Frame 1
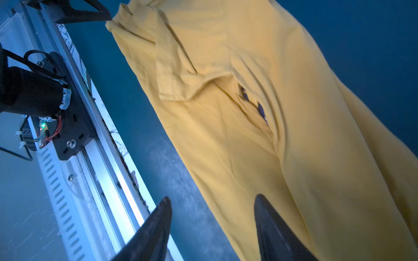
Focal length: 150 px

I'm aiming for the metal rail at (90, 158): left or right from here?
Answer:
left
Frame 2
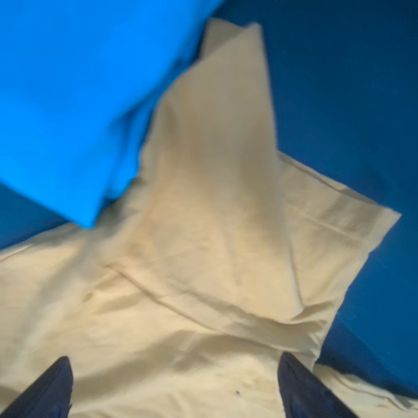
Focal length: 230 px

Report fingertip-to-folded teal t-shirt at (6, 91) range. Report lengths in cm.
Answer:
around 12.3 cm
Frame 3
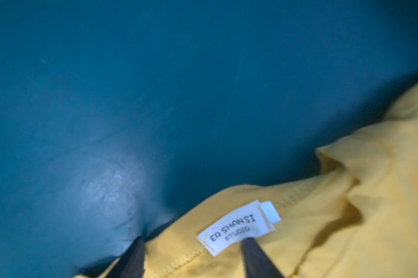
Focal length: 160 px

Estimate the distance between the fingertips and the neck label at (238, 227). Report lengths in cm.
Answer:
around 2.7 cm
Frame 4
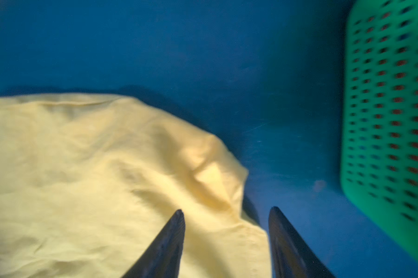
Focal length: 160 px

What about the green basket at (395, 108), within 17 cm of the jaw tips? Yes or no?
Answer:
yes
